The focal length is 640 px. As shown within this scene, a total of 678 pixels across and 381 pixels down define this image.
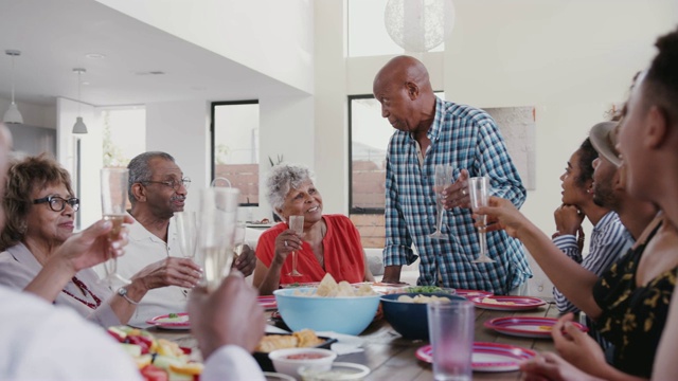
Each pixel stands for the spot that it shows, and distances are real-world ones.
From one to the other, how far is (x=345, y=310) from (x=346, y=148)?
22.6ft

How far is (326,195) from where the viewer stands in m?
8.58

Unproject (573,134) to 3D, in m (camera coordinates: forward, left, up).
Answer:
(7.34, -2.68, 0.63)

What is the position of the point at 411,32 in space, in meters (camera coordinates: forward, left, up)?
(6.20, -0.70, 1.53)

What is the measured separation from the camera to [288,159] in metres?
8.66

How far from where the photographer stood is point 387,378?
4.38ft

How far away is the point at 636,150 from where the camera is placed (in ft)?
3.63

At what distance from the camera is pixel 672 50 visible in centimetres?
104

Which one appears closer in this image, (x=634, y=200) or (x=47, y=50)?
(x=634, y=200)

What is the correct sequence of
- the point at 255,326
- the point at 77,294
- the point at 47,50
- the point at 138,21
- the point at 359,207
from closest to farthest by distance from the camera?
the point at 255,326, the point at 77,294, the point at 138,21, the point at 47,50, the point at 359,207

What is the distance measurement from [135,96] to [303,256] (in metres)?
6.77

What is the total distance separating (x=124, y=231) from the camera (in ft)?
5.18

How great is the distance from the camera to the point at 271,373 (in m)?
1.29

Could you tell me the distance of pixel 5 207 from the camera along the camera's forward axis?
82.6 inches

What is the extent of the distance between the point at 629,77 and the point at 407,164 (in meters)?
5.20

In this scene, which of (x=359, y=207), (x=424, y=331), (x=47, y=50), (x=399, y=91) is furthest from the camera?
(x=359, y=207)

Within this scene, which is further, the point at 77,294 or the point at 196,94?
the point at 196,94

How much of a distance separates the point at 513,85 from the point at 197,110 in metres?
4.42

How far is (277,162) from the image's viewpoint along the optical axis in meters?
8.69

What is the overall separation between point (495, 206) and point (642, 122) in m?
0.95

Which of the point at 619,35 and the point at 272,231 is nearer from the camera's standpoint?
the point at 272,231

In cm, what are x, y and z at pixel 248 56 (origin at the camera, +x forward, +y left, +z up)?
(711, 100, 148)

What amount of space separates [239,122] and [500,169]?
271 inches
